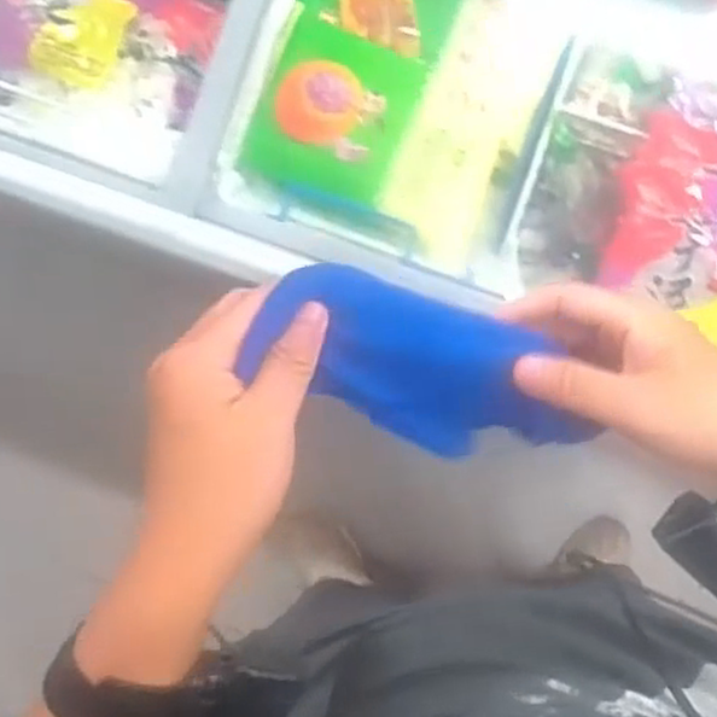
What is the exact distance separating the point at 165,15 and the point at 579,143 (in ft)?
1.550

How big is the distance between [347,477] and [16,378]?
766 millimetres

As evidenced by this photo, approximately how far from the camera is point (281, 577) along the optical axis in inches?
55.24

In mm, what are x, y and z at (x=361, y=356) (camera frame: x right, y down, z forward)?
(2, -1, 392)

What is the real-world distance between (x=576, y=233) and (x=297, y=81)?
370 mm

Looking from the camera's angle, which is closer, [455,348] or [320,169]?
[455,348]

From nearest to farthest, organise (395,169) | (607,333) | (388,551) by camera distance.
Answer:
(607,333) < (395,169) < (388,551)

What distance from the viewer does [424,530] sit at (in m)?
1.550

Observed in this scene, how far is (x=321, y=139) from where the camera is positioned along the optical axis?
83.1 cm

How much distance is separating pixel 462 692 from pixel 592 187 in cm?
70.5

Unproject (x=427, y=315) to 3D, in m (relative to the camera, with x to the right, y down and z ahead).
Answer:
(0.033, -0.020, 0.403)

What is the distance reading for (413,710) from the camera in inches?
15.83

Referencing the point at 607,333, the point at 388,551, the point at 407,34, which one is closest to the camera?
the point at 607,333

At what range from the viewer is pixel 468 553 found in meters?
1.554

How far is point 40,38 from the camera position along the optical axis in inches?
36.15

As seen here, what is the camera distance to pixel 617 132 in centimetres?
97.8

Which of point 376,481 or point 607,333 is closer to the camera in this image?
point 607,333

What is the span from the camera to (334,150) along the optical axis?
0.833 meters

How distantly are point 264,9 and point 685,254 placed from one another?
460 millimetres

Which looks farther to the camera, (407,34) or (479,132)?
(407,34)

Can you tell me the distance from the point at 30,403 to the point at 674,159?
4.710 ft

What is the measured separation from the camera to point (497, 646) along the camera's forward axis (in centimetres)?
45.1

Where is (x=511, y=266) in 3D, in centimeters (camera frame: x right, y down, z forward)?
(15.6, -9.4, 88.2)
